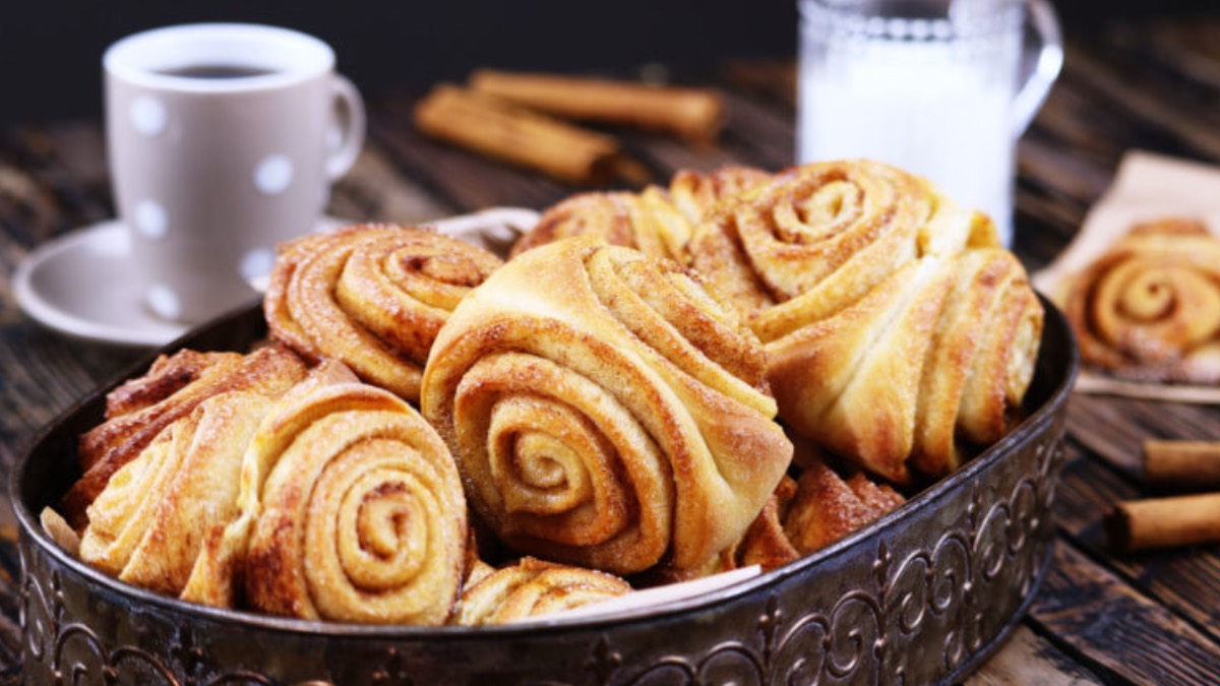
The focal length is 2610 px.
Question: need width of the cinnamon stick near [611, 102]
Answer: The span of the cinnamon stick near [611, 102] from edge to edge is 1.5 centimeters.

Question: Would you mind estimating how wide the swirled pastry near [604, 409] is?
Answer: The estimated width of the swirled pastry near [604, 409] is 8.1 centimeters.

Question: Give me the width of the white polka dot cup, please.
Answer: From the image, the width of the white polka dot cup is estimated at 9.2 centimeters.

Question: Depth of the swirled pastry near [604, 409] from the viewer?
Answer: The range from the camera to the swirled pastry near [604, 409] is 57.5 centimeters.

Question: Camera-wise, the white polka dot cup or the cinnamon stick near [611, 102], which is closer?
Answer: Comparing how far the white polka dot cup and the cinnamon stick near [611, 102] are from the camera, the nearer is the white polka dot cup.

